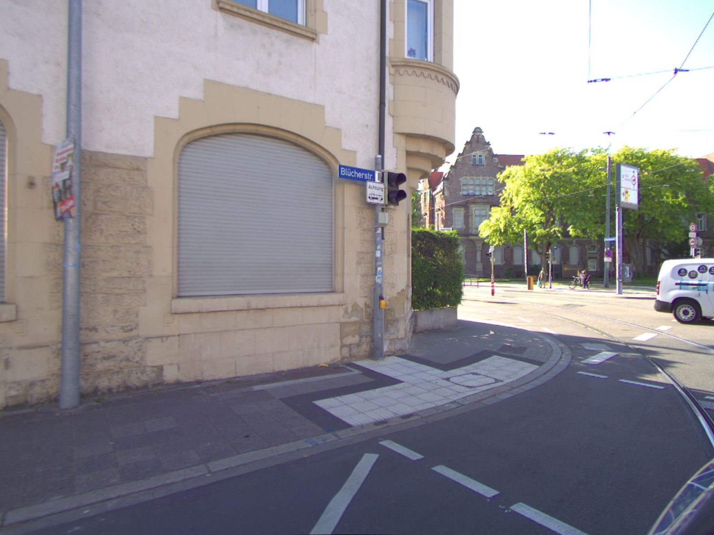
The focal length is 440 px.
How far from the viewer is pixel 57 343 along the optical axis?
16.3 feet

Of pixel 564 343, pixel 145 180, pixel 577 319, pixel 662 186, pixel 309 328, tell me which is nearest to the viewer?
pixel 145 180

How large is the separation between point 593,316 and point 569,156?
110ft

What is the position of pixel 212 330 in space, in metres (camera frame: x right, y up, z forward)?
(-1.97, -0.83, 6.00)

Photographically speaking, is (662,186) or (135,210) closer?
(135,210)

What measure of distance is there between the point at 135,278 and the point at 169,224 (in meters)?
0.79

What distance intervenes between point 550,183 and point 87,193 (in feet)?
133

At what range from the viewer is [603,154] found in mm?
42354

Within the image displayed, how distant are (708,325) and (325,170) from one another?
11230 millimetres

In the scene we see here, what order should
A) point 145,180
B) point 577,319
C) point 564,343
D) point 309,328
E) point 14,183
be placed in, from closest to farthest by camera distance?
point 14,183, point 145,180, point 309,328, point 564,343, point 577,319

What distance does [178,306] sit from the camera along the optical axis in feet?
18.8

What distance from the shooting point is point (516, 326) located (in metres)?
11.7

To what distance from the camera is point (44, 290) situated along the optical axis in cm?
495

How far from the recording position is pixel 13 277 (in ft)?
15.9

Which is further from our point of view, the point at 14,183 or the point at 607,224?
the point at 607,224

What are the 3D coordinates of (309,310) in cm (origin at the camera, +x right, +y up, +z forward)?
(-74, -64, 688)

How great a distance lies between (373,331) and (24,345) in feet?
15.8

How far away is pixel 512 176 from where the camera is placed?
41.2m

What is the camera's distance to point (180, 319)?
579cm

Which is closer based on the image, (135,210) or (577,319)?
(135,210)

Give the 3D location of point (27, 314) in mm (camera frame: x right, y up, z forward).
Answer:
(-3662, -498, 4839)

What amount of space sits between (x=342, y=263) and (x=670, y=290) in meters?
11.0

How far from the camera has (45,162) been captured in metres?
4.92
